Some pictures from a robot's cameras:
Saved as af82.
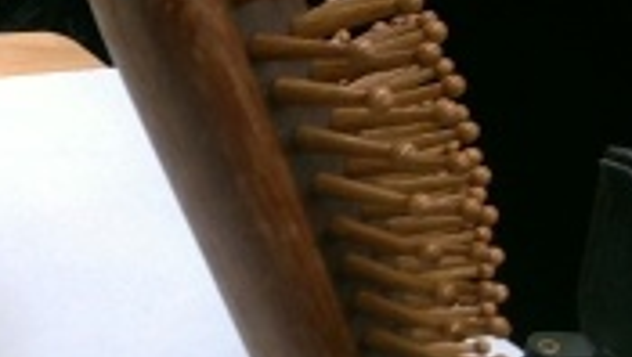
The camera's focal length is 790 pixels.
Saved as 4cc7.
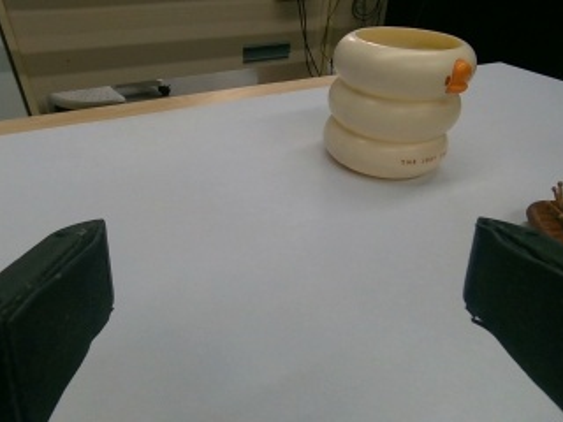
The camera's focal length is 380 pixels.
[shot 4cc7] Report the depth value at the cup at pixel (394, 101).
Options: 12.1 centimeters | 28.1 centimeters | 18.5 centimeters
28.1 centimeters
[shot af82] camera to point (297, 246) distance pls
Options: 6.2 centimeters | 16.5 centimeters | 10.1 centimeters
10.1 centimeters
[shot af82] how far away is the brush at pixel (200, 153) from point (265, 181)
0.9 centimeters.
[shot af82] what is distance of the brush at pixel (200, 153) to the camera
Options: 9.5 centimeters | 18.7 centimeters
9.5 centimeters
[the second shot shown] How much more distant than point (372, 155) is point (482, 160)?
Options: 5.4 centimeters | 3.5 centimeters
5.4 centimeters
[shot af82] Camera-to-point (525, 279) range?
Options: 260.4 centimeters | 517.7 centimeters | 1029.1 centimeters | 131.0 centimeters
131.0 centimeters
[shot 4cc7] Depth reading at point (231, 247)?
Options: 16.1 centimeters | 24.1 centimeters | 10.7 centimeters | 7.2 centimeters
24.1 centimeters
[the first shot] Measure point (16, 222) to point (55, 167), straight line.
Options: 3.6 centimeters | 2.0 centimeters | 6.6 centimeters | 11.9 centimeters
6.6 centimeters
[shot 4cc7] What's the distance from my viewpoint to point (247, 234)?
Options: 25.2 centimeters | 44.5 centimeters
25.2 centimeters
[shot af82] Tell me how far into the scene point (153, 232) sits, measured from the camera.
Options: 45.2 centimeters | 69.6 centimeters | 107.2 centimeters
45.2 centimeters
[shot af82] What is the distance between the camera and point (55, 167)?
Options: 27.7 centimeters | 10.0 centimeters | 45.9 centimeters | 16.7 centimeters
45.9 centimeters
